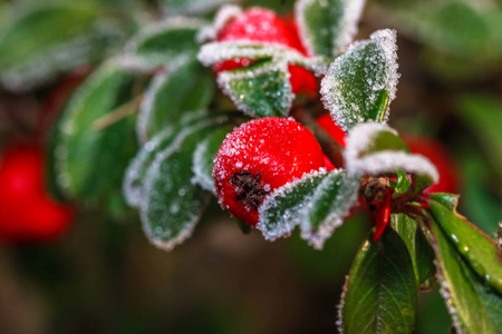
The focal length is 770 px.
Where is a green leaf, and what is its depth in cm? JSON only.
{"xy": [92, 145], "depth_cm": 10.3}
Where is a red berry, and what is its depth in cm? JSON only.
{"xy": [262, 163], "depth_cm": 6.6}
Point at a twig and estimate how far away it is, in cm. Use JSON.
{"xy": [117, 114], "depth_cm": 10.1}
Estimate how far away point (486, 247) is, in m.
0.064
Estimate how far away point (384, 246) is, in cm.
6.9
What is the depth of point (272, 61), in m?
0.074
